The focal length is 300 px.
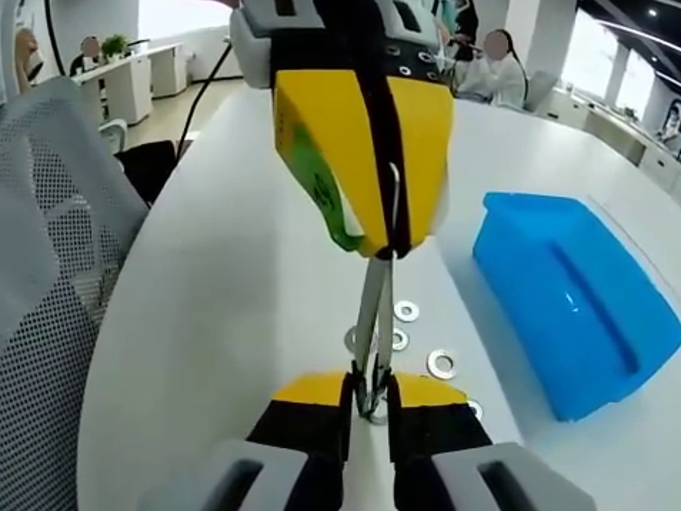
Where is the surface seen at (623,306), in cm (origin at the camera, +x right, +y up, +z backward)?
(22.4, -4.6, -16.1)

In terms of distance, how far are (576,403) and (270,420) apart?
154 millimetres

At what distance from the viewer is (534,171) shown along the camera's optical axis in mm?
373

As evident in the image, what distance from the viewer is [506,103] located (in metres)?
1.669

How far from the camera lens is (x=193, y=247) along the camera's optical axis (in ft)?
0.689

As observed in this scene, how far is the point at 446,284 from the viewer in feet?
0.662

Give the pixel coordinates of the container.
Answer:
(577, 303)

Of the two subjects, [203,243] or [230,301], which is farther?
[203,243]

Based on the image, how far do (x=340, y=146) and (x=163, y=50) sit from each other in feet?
13.675

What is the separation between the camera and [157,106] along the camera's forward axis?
281.3 cm

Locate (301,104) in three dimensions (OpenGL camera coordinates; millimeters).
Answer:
(-10, 35, -64)

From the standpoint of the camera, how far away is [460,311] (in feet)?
0.606

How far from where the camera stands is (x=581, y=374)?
11.1 cm

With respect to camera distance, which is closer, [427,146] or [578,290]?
[427,146]

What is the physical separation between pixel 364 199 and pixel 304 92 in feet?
0.100

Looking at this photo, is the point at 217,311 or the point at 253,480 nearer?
the point at 253,480

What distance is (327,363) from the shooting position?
6.10 inches

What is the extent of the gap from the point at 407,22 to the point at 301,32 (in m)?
0.042
